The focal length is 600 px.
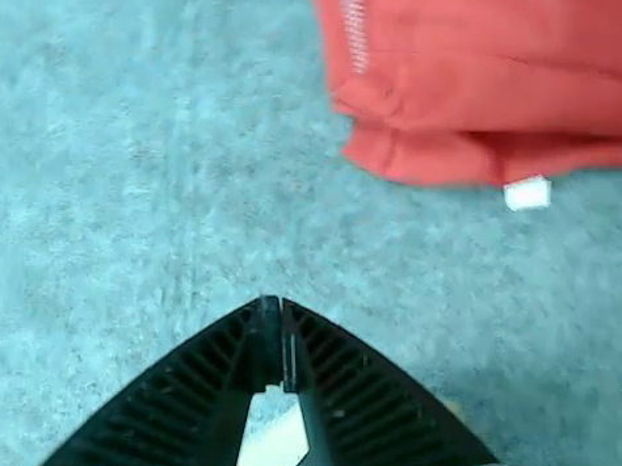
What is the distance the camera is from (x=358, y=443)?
89 mm

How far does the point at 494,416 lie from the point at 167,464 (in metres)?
0.203

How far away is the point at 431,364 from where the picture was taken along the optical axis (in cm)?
25.3

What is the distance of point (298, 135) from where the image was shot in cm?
23.5

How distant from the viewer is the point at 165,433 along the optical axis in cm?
9.0

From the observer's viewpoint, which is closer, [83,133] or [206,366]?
[206,366]

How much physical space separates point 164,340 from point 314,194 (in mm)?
91

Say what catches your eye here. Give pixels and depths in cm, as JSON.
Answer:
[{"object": "shirt", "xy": [528, 26], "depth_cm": 20.3}, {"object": "tag", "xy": [528, 192], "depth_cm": 23.5}]

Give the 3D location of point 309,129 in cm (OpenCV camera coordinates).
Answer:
(-0.1, -4.1, 23.5)

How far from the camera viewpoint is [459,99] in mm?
206

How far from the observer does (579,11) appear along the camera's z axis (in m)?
0.205

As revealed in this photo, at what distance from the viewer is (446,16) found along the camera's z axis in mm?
207

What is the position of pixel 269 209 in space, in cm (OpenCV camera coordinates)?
(-1.7, -1.0, 24.2)

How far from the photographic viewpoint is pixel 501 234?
9.43 inches

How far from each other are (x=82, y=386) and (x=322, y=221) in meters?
0.131

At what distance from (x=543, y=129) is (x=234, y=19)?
0.122 m

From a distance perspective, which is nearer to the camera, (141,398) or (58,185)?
(141,398)
